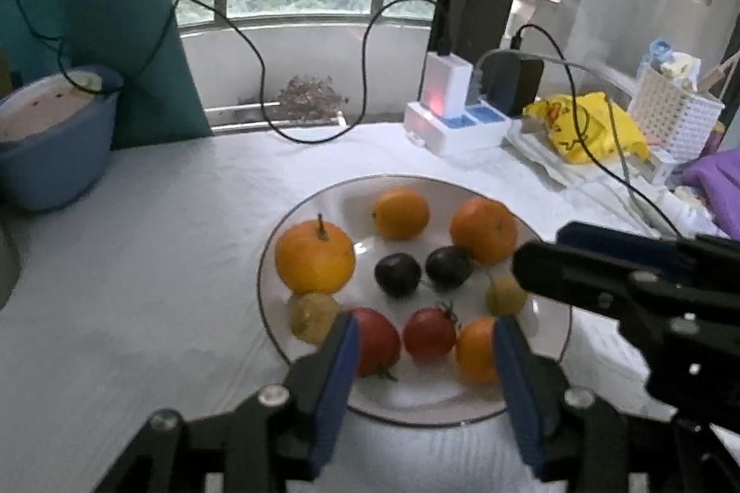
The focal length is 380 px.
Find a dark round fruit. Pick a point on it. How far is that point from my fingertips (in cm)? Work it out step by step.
Where the fingertips would meet: at (421, 329), depth ≈ 13.1 cm
Dark round fruit: at (399, 273), depth ≈ 20.9 cm
Ahead = object depth - fingertip depth = 20.9 - 13.1 = 7.8 cm
Right of the fingertips ≈ -1.2 cm
Down from the fingertips ≈ -1.1 cm
Straight-line distance = √(ahead² + right² + down²) = √(7.8² + (-1.2)² + (-1.1)²) = 8.0 cm
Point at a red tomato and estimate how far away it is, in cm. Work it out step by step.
Position in the image: (430, 332)
Edges: (402, 336), (456, 332)
Apparent size = √((456 - 402)² + (336 - 332)²) = 54 px
True size ≈ 2.6 cm
Distance = focal length × true size / apparent size = 380 × 2.6 / 54 = 18.3 cm
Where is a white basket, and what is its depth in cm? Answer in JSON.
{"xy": [676, 118], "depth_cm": 36.9}
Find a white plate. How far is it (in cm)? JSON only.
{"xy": [426, 397], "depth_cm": 17.5}
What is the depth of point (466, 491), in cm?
14.7
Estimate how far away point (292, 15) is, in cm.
150.8
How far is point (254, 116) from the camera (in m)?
1.62
